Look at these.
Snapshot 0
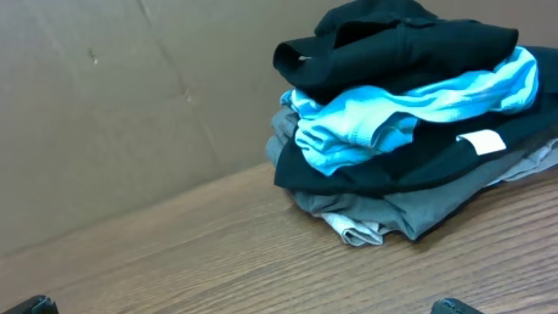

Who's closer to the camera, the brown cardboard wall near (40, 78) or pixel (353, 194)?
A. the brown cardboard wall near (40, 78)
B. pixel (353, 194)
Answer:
B. pixel (353, 194)
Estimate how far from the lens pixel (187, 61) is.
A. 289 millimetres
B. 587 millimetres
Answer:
B. 587 millimetres
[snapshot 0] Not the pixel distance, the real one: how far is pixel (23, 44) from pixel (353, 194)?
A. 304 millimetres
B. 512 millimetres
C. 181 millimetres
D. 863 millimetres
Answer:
B. 512 millimetres
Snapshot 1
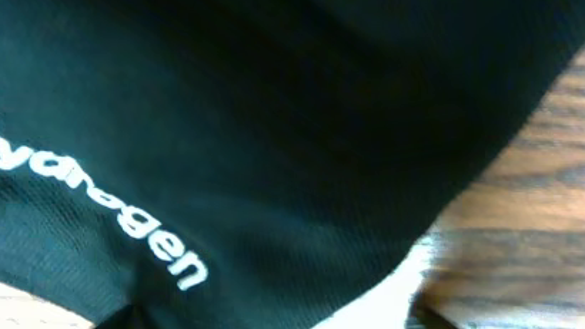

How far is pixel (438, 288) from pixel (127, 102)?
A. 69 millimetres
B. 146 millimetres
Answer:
A. 69 millimetres
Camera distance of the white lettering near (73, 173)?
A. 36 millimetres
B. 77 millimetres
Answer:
B. 77 millimetres
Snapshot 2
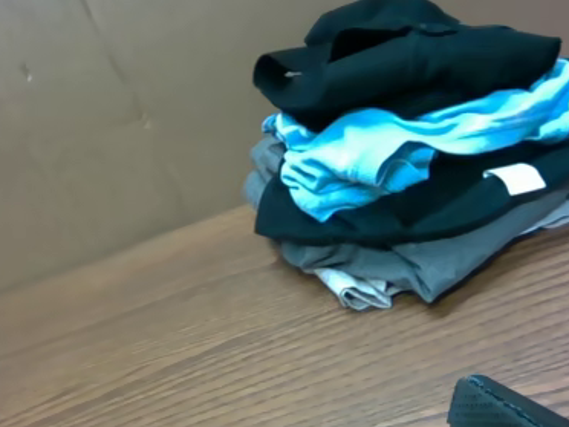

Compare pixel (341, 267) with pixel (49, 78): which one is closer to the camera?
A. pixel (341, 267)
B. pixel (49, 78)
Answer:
A. pixel (341, 267)
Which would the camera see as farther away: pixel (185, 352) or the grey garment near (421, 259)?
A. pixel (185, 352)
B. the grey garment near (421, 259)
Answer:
A. pixel (185, 352)
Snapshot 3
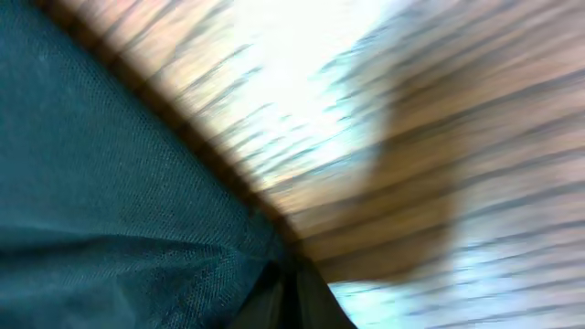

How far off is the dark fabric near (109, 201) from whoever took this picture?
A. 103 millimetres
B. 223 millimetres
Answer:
A. 103 millimetres
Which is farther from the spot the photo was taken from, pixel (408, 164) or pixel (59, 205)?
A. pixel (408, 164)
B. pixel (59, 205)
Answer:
B. pixel (59, 205)
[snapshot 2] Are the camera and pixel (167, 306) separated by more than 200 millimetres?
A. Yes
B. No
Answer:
A. Yes
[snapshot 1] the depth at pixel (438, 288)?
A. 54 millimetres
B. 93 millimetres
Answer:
B. 93 millimetres
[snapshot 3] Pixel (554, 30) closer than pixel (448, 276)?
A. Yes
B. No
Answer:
A. Yes
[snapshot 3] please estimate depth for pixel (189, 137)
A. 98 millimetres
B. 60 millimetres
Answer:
A. 98 millimetres
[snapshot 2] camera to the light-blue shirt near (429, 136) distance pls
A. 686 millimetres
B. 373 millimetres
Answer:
B. 373 millimetres
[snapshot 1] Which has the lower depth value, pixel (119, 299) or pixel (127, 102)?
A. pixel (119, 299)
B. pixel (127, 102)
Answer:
B. pixel (127, 102)
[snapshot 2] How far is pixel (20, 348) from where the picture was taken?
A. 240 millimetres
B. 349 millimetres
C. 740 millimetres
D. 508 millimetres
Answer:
D. 508 millimetres
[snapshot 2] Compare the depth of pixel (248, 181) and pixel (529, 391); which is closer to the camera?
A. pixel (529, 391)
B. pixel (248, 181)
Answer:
A. pixel (529, 391)
